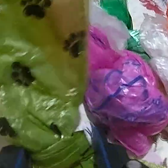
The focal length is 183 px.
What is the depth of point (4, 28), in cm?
8.6
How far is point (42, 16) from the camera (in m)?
0.089
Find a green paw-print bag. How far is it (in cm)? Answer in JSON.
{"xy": [23, 58], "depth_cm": 9.2}
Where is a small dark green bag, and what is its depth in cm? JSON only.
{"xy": [116, 6], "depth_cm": 17.7}
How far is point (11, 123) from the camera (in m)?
0.087
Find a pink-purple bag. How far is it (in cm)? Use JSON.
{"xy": [127, 97], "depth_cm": 11.1}
